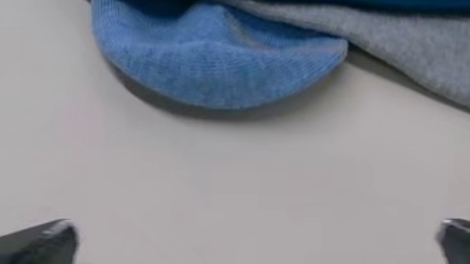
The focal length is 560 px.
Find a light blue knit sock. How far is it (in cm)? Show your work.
Pixel: (202, 54)
Edges: (94, 31), (320, 78)
Apparent size = sqrt((320 - 94)^2 + (78 - 31)^2) = 231 px
Actual size ≈ 6.6 cm
Distance from the camera = focal length * actual size / apparent size = 560 * 6.6 / 231 = 16.0 cm
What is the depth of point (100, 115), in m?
0.148
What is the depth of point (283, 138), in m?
0.153
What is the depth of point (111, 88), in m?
0.155
